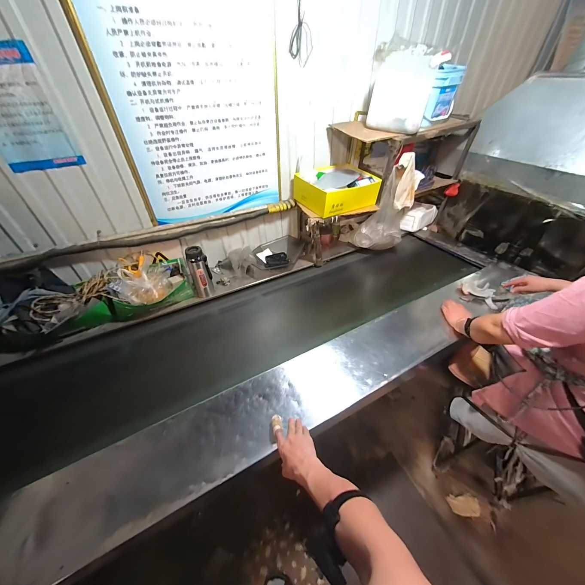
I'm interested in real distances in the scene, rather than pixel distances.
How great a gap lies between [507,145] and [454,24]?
0.609 m

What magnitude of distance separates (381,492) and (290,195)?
158.4 cm

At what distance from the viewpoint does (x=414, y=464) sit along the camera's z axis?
1.306m

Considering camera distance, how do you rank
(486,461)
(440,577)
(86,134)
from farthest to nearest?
(486,461) → (440,577) → (86,134)

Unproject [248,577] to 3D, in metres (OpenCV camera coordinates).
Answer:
(-0.177, 1.136, 1.006)

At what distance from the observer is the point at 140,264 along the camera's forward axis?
1217mm

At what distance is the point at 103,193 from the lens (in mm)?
1060

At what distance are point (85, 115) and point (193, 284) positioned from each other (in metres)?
0.717

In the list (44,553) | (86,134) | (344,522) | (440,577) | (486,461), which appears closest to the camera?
(344,522)

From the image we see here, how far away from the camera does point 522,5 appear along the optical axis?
4.037 feet

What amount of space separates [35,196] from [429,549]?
224.2 cm

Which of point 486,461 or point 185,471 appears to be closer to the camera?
point 185,471

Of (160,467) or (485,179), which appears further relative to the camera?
(485,179)

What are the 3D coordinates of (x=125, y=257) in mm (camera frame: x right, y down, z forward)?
(-817, -174, 1238)

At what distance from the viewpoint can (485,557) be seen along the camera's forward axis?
1.005m

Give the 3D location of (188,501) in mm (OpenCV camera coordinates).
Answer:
(-243, 491, 593)

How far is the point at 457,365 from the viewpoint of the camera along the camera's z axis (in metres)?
0.987

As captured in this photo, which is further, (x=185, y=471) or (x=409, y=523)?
(x=409, y=523)

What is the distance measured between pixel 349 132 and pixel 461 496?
1724 mm

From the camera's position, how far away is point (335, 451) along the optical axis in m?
1.380

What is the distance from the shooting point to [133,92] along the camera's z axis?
0.826 metres

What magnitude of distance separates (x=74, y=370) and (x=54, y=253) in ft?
1.806

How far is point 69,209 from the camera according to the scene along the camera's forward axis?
1.102 m
